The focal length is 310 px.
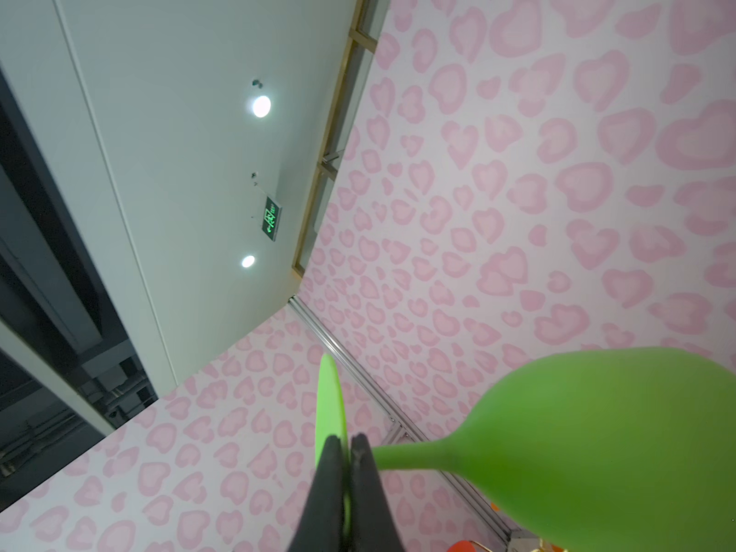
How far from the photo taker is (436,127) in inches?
23.44

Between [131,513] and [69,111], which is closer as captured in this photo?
[131,513]

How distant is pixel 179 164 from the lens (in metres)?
1.66

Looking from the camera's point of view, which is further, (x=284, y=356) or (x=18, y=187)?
(x=18, y=187)

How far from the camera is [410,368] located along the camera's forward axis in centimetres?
91.9

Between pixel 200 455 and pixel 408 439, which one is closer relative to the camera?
pixel 200 455

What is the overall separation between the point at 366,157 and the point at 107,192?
150.5 centimetres

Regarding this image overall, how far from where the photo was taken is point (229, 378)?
0.92m

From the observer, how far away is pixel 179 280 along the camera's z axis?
2.24m

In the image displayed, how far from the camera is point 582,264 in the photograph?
0.54 meters

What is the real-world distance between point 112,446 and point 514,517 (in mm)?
986

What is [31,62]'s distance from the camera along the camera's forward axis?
0.98 m

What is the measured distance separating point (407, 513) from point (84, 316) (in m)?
2.84

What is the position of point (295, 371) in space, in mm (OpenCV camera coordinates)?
(-242, 297, 1001)

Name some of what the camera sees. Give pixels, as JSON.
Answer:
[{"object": "green spoon", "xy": [620, 444]}]

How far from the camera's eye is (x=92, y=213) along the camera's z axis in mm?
1459

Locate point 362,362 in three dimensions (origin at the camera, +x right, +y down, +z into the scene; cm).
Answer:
(-2.1, 27.7, 105.3)

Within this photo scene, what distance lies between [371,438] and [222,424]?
45.0 centimetres
